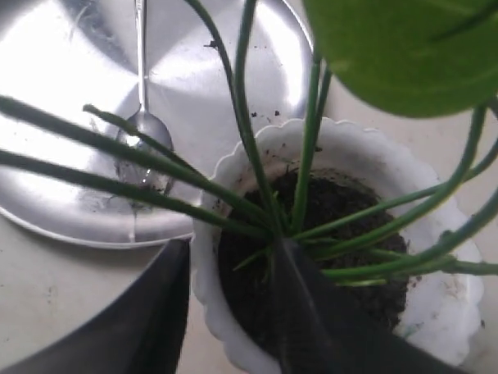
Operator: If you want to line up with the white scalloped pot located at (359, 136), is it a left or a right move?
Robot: right
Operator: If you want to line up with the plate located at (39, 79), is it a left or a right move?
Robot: left
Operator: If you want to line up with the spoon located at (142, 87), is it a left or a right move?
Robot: left
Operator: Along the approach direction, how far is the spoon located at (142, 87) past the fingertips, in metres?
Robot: roughly 0.197 m
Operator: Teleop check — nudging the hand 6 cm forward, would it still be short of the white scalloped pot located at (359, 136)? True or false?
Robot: true
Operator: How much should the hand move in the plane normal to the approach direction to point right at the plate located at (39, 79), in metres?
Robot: left 0.137 m; up 0.025 m
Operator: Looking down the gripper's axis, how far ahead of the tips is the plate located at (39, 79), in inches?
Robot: roughly 7.6 in
